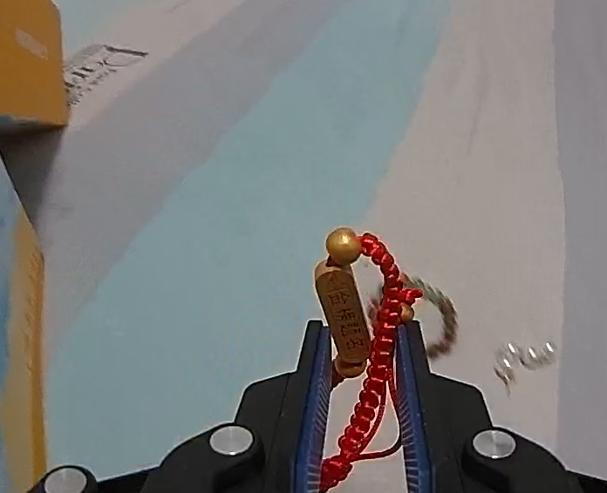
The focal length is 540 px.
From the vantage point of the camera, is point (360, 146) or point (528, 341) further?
point (360, 146)

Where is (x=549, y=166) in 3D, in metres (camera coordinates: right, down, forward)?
(0.221, -0.071, 0.444)

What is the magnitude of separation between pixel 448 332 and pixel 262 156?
0.731ft

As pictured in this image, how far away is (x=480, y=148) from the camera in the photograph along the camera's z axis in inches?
18.25

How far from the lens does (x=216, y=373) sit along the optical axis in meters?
0.30

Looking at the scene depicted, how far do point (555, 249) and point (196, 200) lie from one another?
27.4 cm

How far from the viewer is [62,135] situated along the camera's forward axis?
48.2 centimetres

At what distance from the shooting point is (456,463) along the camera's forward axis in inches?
2.93

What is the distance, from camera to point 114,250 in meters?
0.37

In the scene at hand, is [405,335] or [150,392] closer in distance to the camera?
[405,335]

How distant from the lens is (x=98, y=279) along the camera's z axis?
1.157ft

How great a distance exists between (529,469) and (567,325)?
0.944ft

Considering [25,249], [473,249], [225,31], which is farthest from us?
[225,31]

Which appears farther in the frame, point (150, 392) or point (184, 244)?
point (184, 244)

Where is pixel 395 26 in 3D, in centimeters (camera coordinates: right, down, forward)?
(11.6, -28.7, 65.2)

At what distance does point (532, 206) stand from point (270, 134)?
236mm

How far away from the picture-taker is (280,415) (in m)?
0.09

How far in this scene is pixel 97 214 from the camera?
1.305 ft

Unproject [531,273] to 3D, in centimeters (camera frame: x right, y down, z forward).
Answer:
(15.8, 2.1, 35.0)

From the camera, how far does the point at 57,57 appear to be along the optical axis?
1.495 ft

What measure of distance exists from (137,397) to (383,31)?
21.09 inches

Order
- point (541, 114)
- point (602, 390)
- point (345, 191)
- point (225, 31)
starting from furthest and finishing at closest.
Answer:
point (225, 31)
point (541, 114)
point (345, 191)
point (602, 390)

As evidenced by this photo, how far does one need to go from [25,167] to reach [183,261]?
204 mm
